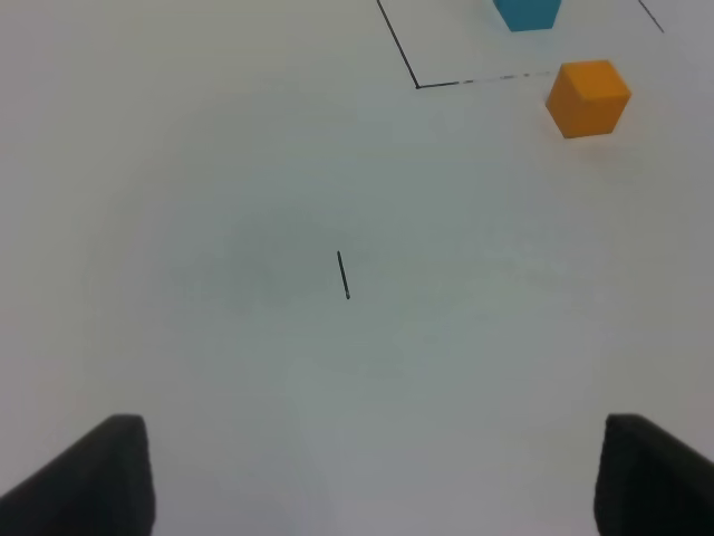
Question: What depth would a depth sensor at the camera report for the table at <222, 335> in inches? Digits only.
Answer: 15.9

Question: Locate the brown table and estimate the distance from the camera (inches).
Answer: Not in this picture.

